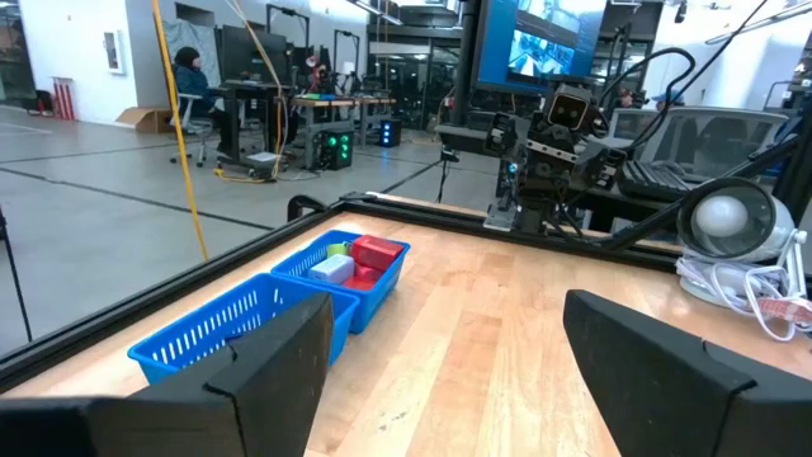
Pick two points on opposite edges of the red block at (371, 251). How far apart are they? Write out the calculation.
Physical size ≈ 6.1 cm
Edges: (351, 246), (395, 258)
Size in the image = √((395 − 351)² + (258 − 246)²) = 46 px
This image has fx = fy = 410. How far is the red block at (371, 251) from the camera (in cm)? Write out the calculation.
Depth = focal length × physical size ÷ size in the image = 410 × 6.1 ÷ 46 = 54.4 cm
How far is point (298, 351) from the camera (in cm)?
8.1
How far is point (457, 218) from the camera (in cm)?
84.2
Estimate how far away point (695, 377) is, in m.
0.064
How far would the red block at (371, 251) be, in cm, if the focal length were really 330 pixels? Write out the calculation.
Depth = focal length × physical size ÷ size in the image = 330 × 6.1 ÷ 46 = 43.8 cm
